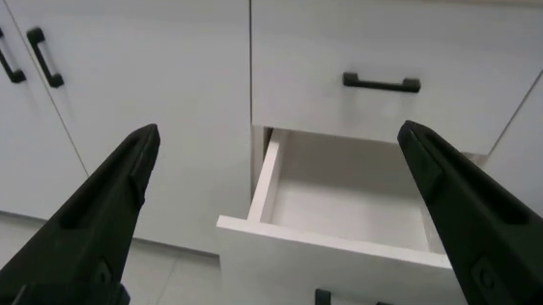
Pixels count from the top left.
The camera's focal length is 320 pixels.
The spot at (476, 258) and the spot at (67, 53): which one is nearer to the camera? Answer in a sentence.
The spot at (476, 258) is nearer the lens.
The spot at (237, 11) and the spot at (191, 185): which one is nearer to the camera? Answer in a sentence.
The spot at (237, 11) is nearer the lens.
Check whether the distance from the camera to the spot at (289, 221) is below 13 inches.
no
Camera-to-spot at (168, 138) range? Tell me briefly.
Roughly 22.8 inches.
How far is the spot at (476, 258) away from the spot at (67, 53)? Tell me briefly.
Just about 23.5 inches.
Estimate the real-world distance between the spot at (191, 185) and the spot at (289, 221). Tell me briefly.
8.4 inches or so.
